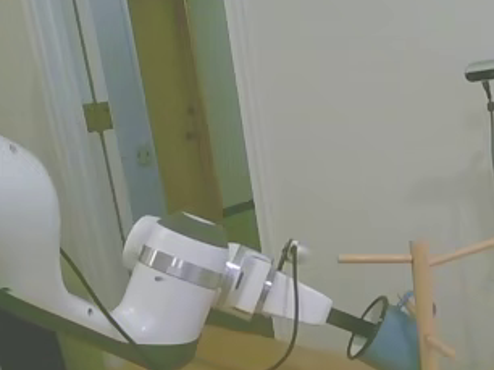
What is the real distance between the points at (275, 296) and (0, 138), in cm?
33.0
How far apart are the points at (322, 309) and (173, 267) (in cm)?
17.4
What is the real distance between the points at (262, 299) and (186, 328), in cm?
9.6
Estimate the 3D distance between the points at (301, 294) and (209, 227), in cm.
12.9
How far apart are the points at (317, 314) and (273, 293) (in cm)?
5.5
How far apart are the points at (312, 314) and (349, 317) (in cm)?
10.1
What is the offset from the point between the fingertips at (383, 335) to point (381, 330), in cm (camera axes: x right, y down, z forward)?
-0.3, -0.7, -0.8
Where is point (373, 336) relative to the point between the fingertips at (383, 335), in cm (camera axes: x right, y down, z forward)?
-1.4, 0.1, -1.1
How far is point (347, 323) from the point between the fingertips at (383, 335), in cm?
5.5
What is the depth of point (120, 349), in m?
0.655
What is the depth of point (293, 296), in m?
0.722
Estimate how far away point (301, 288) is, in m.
0.723
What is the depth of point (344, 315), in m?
0.806
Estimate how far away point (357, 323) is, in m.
0.811
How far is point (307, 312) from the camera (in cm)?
72.0
